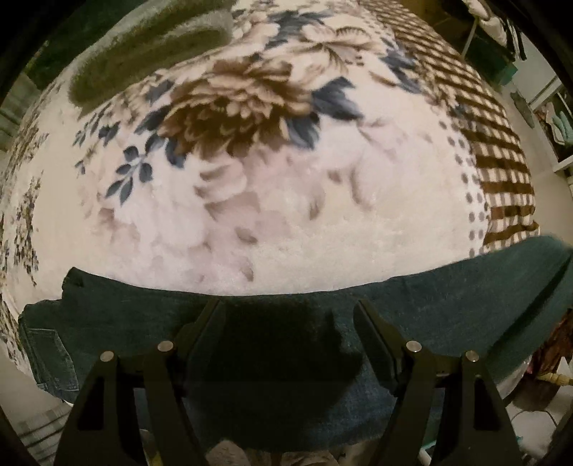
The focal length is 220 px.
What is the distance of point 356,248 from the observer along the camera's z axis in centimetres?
14.1

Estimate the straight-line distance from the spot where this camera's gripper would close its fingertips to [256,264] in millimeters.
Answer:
30

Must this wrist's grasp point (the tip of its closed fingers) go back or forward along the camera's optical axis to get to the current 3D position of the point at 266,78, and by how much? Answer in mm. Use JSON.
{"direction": "forward", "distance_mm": 32}

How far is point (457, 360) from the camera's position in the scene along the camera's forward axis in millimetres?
61

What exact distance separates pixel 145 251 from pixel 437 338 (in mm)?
234

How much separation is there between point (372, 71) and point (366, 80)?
0.019 meters

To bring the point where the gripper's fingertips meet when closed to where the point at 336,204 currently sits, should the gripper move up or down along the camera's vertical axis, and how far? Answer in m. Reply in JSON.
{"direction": "up", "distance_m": 0.058}

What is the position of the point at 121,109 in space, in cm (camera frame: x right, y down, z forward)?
(-18.2, -14.1, 15.5)

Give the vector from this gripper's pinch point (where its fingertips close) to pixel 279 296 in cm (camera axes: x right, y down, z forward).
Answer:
(-0.6, 0.3, 1.3)

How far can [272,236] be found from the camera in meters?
0.144

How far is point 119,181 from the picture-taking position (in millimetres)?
152

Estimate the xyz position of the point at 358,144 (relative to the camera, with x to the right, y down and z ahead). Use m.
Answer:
(0.052, -0.071, 0.150)

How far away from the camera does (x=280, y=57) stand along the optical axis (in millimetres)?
166

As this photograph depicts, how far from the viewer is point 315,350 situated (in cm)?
13.3

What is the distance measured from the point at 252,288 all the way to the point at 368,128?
0.149 metres

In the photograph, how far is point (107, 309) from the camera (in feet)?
0.457

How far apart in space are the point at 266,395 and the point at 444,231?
0.180 meters

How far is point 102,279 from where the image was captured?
0.149 meters

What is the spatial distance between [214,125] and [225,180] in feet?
0.176

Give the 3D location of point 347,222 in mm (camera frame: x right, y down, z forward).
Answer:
(39, -11, 143)

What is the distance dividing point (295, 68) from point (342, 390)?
27.0cm

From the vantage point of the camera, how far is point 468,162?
0.147 m
